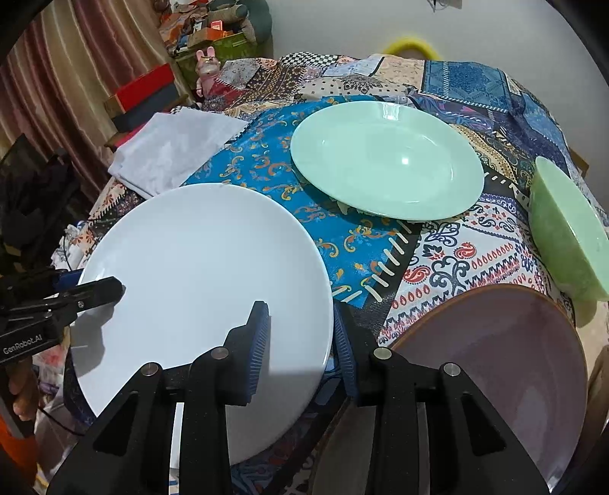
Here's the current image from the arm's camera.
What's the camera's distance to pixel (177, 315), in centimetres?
14
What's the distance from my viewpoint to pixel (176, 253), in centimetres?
16
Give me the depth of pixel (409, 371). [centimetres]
6
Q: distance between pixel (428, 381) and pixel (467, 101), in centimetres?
64
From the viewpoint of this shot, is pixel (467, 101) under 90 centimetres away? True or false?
True.
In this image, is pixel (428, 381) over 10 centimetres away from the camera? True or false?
False.
